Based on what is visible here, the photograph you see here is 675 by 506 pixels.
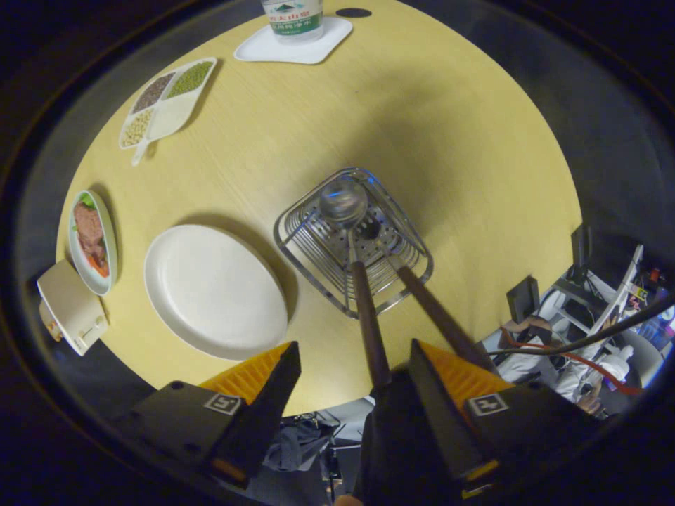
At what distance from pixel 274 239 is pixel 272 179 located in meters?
0.074

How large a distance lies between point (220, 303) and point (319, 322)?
13.3cm

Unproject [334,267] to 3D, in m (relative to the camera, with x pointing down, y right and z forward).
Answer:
(0.018, -0.004, 0.253)

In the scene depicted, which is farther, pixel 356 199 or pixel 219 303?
pixel 219 303

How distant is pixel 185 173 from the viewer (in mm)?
219

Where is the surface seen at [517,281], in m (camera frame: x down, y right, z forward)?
(0.046, 0.265, 0.262)

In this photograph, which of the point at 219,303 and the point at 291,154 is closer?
the point at 291,154

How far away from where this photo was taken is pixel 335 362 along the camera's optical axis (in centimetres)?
30.1

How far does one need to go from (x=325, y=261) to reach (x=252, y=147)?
168mm

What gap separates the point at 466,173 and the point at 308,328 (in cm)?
29.2

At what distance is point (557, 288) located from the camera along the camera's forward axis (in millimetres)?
1012

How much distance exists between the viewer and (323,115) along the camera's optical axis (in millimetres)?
204

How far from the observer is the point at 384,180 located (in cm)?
22.5

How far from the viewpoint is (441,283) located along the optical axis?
260mm

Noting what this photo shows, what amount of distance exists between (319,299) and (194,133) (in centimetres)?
28.7

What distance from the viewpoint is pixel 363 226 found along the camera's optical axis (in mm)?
233

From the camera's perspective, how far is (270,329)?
0.872ft

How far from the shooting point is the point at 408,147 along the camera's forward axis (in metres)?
0.214

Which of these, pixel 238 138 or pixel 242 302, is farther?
pixel 242 302

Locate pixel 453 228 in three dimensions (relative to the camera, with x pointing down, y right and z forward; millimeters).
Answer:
(-33, 132, 240)

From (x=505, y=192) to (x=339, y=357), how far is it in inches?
13.41
